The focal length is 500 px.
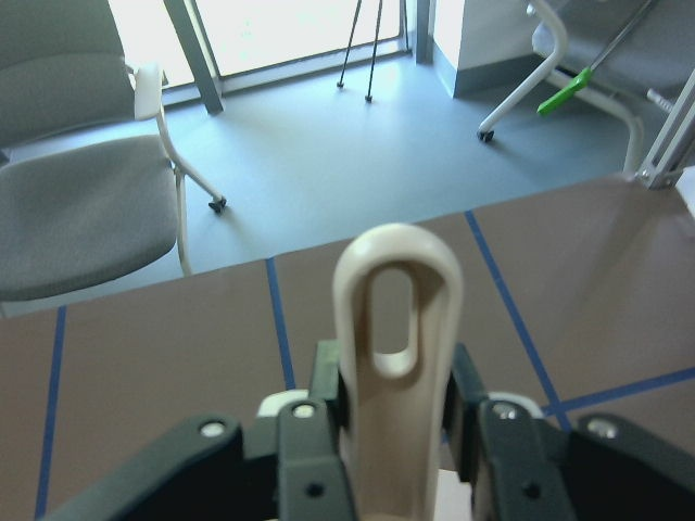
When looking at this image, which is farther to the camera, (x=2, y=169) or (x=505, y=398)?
(x=2, y=169)

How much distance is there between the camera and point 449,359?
5.10 inches

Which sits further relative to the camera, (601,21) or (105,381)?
(601,21)

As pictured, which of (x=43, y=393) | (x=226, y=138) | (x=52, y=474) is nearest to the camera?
(x=52, y=474)

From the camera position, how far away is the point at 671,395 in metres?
0.446

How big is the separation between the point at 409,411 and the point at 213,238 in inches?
57.21

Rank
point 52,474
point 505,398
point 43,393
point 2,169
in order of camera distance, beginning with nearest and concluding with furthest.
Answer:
point 505,398 < point 52,474 < point 43,393 < point 2,169

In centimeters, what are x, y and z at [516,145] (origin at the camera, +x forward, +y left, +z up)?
(163.9, -53.5, 36.9)

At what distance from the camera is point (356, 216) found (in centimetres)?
152.4

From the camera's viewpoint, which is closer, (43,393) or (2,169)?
(43,393)

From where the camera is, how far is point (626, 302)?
50.3cm

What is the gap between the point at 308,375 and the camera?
0.491m

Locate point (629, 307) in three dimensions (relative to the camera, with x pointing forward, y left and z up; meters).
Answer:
(0.500, -0.276, -0.049)

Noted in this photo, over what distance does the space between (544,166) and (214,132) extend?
1166mm

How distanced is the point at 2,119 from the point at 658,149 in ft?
4.017

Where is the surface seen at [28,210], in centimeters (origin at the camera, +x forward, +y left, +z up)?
(108.3, 70.0, 10.6)

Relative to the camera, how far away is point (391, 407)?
0.481ft

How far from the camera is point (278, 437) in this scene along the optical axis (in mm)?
99

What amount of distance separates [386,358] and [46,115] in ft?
4.048

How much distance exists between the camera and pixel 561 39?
1.152m

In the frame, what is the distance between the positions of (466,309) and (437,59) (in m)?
1.642

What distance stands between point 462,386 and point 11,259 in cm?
112.8

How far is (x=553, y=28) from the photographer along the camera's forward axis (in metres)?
1.128
